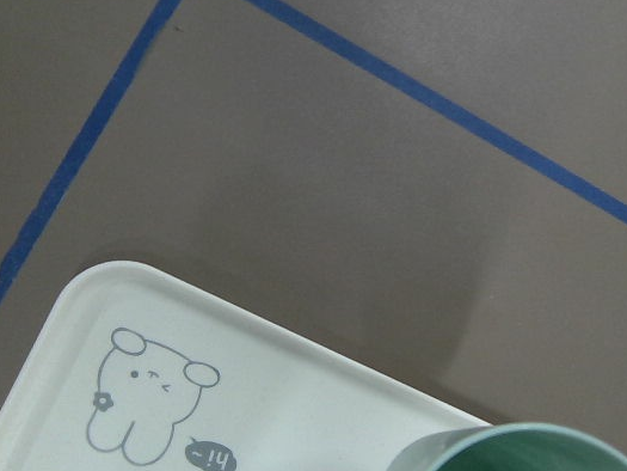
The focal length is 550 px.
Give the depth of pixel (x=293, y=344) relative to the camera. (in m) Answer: 0.299
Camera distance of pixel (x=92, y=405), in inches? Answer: 11.4
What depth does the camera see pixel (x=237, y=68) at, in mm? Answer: 307
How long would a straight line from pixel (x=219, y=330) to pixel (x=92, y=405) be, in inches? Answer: 3.0
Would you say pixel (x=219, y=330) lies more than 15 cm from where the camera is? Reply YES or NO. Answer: YES
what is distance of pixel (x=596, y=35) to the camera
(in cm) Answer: 33.0
